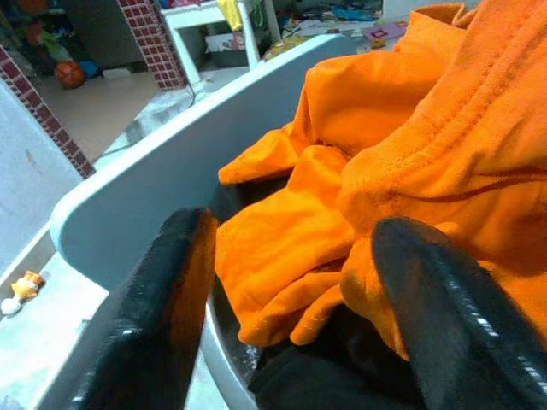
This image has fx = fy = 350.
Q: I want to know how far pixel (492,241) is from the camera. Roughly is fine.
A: Roughly 5 inches from the viewpoint.
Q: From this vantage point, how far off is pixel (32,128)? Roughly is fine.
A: 44 inches.
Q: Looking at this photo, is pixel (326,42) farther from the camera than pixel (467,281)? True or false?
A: true
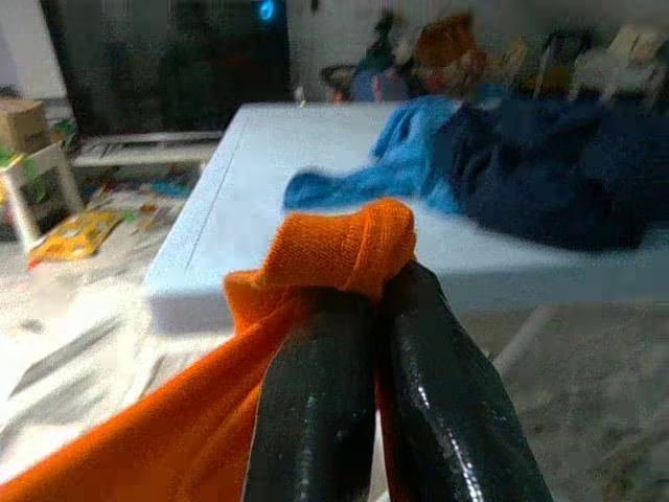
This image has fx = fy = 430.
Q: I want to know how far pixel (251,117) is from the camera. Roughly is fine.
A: Roughly 32 inches from the viewpoint.
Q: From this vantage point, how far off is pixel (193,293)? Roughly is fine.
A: 12 inches.
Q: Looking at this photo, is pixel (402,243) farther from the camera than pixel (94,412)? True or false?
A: false
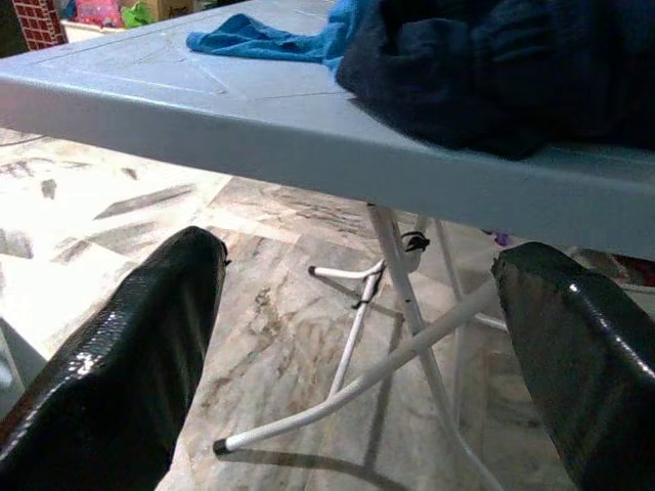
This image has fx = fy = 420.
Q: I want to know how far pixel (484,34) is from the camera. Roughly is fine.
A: Roughly 8 inches from the viewpoint.
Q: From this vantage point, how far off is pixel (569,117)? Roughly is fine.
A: 8 inches.
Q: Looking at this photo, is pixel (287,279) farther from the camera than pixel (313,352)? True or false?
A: true
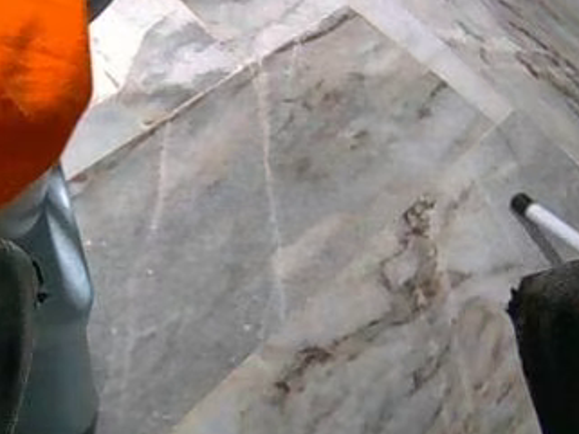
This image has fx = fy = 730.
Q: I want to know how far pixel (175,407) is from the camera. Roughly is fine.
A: Roughly 30 inches from the viewpoint.
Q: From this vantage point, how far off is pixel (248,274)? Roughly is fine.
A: 34 inches.
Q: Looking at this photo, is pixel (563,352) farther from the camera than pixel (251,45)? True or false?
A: false
